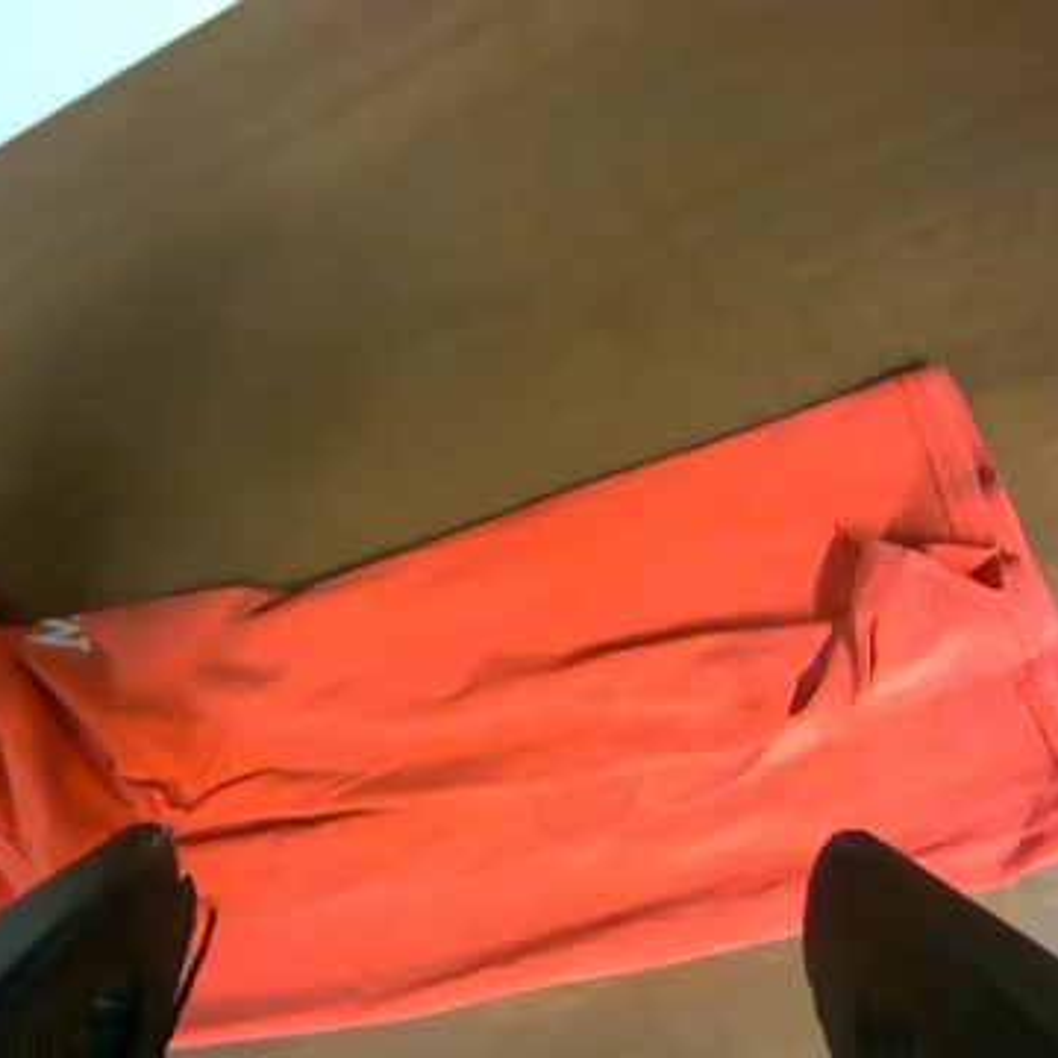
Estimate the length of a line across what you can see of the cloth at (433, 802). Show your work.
True span ~ 20.5 cm
Edge pixels: (387, 562), (472, 1001)
Apparent span = sqrt((472 - 387)**2 + (1001 - 562)**2) = 447 px
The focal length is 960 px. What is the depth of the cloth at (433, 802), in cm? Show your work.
Depth = focal length * true span / apparent span = 960 * 20.5 / 447 = 44.0 cm
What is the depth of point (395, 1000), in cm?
43.1
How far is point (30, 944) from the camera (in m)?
0.067
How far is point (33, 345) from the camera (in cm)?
59.2
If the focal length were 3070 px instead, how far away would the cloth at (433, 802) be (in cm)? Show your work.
Depth = focal length * true span / apparent span = 3070 * 20.5 / 447 = 140.8 cm
